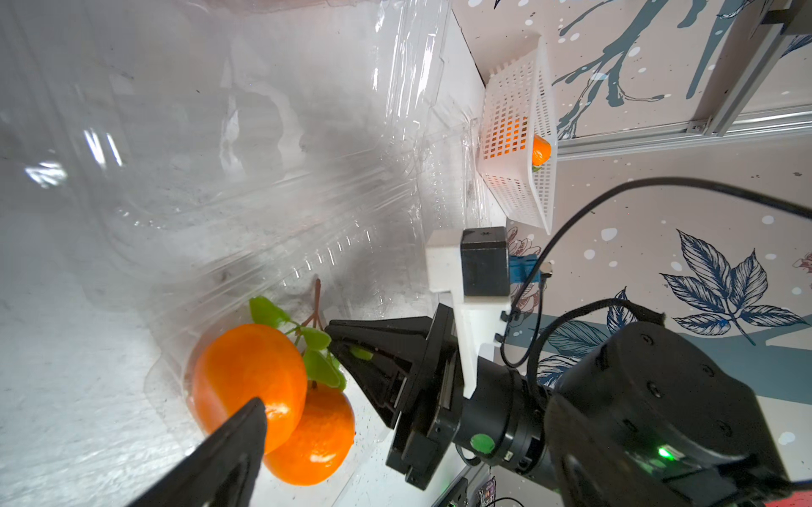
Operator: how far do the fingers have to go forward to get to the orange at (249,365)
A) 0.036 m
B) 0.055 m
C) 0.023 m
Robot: A
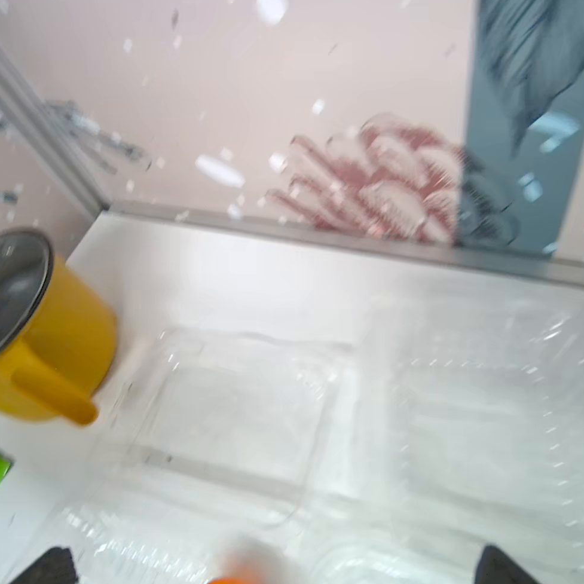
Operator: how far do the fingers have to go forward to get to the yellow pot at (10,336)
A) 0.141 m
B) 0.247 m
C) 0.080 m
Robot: B
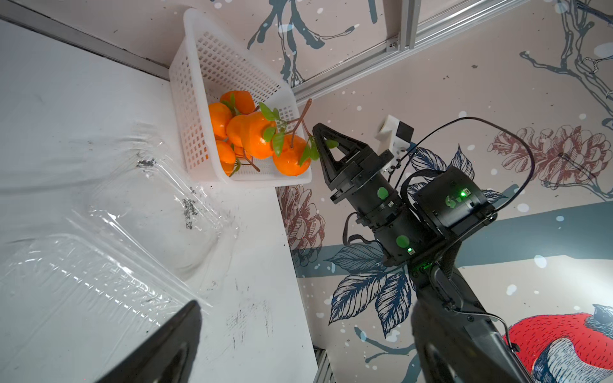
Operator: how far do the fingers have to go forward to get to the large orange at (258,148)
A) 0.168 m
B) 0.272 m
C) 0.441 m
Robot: B
